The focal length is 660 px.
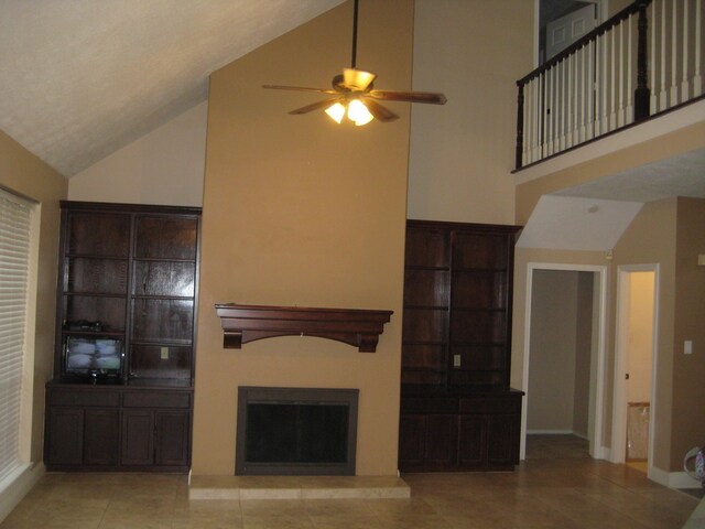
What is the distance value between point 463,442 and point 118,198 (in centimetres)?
426

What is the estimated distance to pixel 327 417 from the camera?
5973 millimetres

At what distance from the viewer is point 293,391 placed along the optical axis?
5926 millimetres

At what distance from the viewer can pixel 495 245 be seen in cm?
717

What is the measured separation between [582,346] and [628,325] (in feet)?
4.14

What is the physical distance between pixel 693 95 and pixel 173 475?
5.33 meters

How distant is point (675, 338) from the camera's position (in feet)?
21.1

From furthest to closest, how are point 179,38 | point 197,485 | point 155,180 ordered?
1. point 155,180
2. point 197,485
3. point 179,38

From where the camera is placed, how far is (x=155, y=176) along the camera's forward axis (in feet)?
22.2

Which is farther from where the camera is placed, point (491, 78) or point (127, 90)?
point (491, 78)

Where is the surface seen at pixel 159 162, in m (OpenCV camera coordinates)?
(-1.97, -1.04, 6.77)

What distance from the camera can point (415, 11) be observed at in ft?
23.8

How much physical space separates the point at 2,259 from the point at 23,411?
144 cm

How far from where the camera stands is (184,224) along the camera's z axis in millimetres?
6613

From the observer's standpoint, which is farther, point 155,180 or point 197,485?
point 155,180

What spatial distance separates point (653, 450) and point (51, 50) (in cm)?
624

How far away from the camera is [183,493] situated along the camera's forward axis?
5605mm

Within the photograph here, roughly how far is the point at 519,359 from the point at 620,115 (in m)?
2.97

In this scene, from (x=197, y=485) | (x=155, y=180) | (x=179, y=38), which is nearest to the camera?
(x=179, y=38)

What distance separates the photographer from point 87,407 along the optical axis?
239 inches

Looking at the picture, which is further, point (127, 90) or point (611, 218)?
point (611, 218)

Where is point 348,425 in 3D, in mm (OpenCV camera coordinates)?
(-35, 1455, 5992)

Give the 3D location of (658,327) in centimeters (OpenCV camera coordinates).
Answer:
(303, 63, 659)
